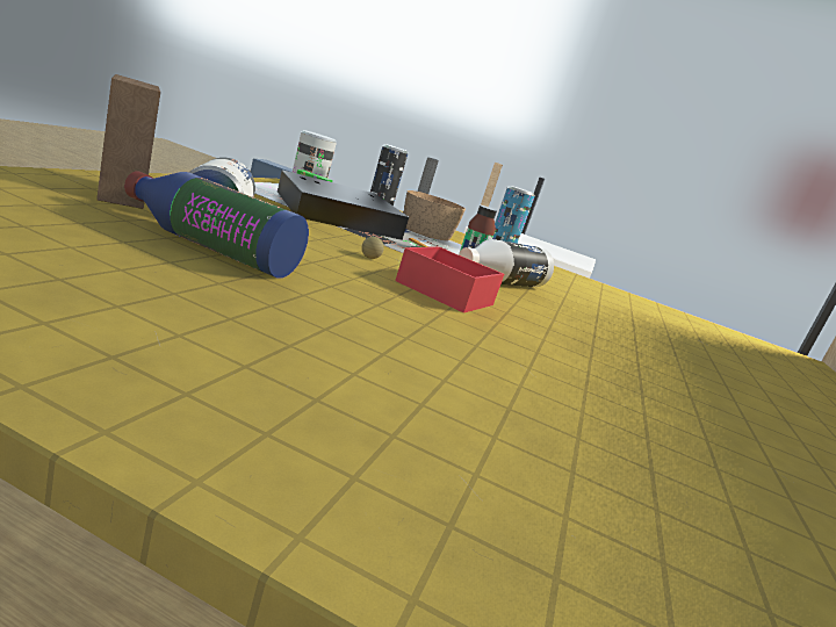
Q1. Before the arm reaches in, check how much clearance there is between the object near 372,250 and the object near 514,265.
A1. 11.3 cm

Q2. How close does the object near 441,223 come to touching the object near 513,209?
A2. 6.3 cm

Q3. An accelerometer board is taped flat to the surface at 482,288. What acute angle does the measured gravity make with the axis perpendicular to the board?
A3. 90°

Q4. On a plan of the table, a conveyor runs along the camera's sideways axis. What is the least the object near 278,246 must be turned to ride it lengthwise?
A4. 21°

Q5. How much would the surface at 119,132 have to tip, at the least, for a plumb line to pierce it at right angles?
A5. 90°

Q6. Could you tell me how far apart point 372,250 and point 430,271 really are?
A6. 11.5 cm

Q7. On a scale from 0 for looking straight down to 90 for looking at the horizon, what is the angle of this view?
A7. 73°

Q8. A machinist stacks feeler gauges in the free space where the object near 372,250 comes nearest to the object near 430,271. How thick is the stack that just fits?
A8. 5.9 cm

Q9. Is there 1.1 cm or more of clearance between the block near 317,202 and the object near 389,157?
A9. yes

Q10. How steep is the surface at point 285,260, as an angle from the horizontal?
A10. 90°

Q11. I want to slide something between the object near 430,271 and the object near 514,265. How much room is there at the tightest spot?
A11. 4.8 cm

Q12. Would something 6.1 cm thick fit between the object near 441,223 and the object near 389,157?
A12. no

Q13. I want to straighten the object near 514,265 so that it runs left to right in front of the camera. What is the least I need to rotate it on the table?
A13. 38°

